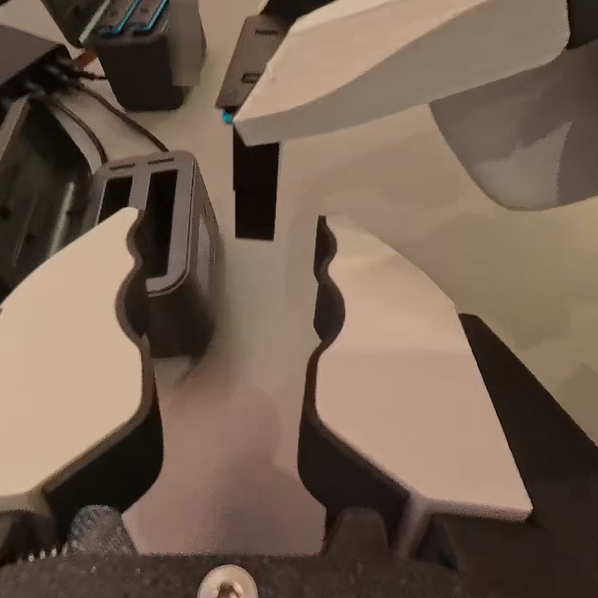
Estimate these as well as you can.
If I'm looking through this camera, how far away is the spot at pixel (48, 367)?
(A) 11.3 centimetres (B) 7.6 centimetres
(B) 7.6 centimetres

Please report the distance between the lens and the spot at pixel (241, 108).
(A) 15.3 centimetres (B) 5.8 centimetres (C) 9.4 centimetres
(C) 9.4 centimetres

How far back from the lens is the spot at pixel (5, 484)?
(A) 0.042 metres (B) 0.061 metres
(B) 0.061 metres

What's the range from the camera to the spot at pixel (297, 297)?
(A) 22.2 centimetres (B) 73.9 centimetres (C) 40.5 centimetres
(A) 22.2 centimetres

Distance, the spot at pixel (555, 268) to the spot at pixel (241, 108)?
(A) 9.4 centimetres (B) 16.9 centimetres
(B) 16.9 centimetres

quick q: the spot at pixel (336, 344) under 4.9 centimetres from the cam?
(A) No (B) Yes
(A) No

